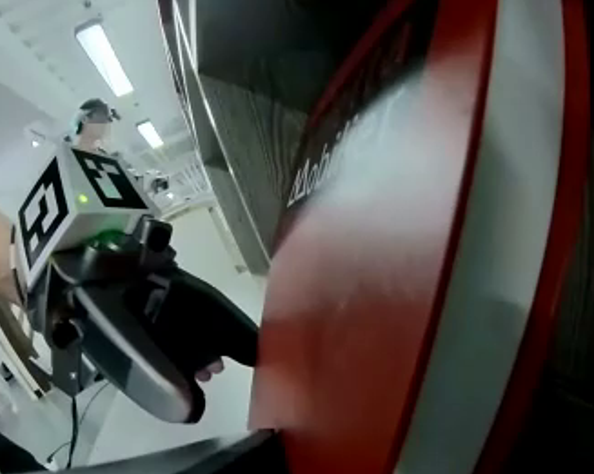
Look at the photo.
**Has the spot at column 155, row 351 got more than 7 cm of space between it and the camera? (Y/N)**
Y.

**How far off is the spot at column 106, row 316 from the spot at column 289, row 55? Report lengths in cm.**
They're about 19.9 cm apart.

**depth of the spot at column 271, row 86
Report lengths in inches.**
I'd estimate 7.7 in.

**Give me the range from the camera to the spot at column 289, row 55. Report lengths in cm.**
18.8 cm or so.

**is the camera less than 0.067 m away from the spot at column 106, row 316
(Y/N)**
N.

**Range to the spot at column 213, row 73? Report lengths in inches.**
7.2 in.

